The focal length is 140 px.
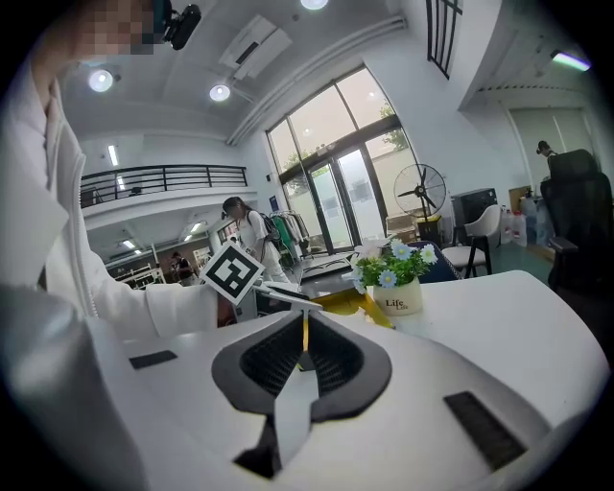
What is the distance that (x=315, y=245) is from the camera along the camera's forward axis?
13.589ft

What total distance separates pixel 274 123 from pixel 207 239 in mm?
6021

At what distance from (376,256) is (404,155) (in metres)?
3.34

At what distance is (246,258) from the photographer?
18.8 centimetres

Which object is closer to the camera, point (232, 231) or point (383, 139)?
point (383, 139)

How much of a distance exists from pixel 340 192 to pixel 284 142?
7.793 feet

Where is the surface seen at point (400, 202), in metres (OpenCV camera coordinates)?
(1.396, -0.574, 1.931)

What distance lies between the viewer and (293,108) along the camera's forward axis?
3.40m

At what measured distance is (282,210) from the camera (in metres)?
4.12

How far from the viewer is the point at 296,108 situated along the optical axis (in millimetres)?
3350

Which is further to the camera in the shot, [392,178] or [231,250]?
[392,178]

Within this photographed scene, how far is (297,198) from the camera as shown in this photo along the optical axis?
160.04 inches

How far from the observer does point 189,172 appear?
317.4cm

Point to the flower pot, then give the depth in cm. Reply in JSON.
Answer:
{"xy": [399, 305], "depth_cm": 27.9}

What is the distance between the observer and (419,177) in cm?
188.1

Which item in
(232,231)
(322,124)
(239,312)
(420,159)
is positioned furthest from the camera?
(232,231)

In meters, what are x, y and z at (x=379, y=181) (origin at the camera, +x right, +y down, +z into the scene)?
(1.575, -1.302, 2.870)

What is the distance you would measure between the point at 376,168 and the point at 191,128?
5442 millimetres
